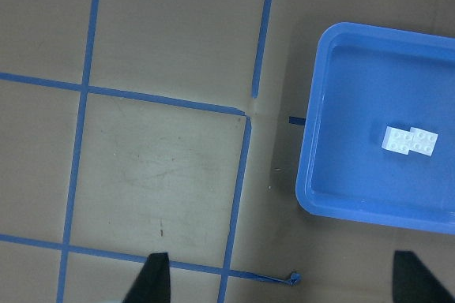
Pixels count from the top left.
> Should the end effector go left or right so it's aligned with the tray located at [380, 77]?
right
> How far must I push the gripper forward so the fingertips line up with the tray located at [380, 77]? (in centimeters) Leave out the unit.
36.9
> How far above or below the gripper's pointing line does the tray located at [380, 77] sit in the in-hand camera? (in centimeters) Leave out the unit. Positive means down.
-8.6
